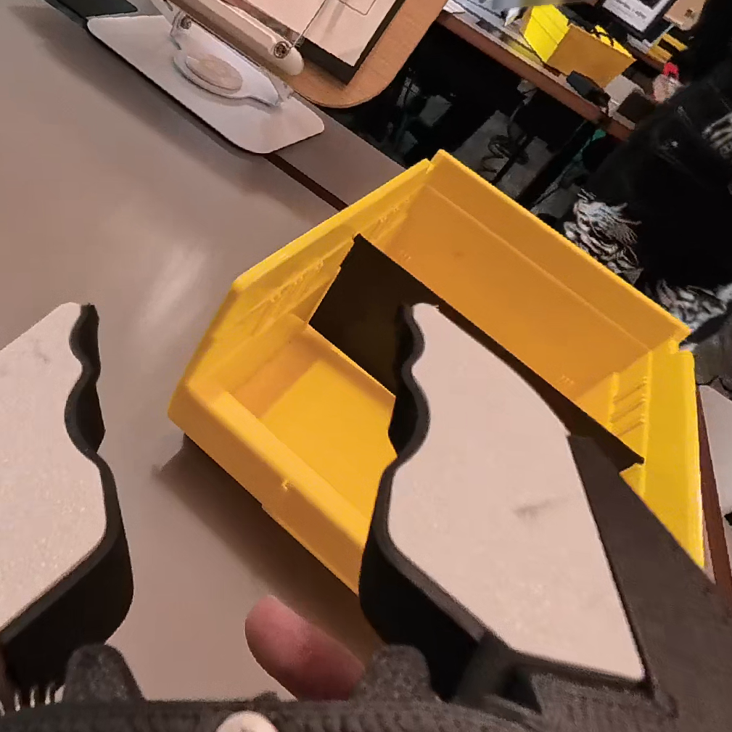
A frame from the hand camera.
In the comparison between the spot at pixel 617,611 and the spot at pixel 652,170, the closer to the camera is the spot at pixel 617,611.
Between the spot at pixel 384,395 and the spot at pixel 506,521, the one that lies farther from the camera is the spot at pixel 384,395.
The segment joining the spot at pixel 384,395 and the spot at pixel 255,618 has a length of 7 inches.
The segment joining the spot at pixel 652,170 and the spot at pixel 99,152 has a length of 49 inches.
